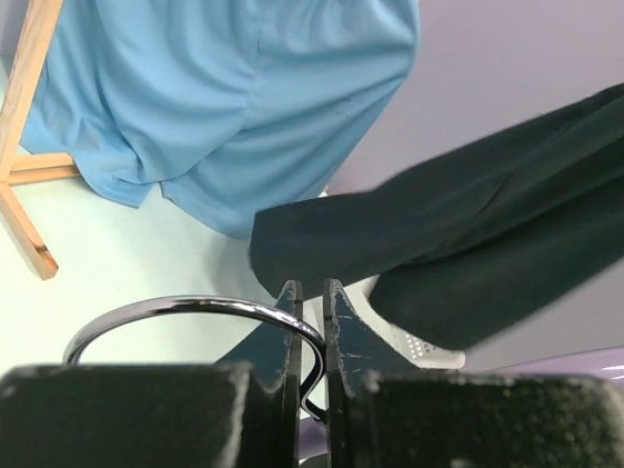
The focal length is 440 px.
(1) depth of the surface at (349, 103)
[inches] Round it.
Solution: 22 in
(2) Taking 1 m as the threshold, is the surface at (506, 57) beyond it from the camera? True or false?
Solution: false
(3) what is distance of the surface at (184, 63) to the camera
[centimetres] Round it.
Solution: 57 cm
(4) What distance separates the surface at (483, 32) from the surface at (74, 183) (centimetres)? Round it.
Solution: 73 cm
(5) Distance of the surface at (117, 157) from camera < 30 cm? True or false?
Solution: false
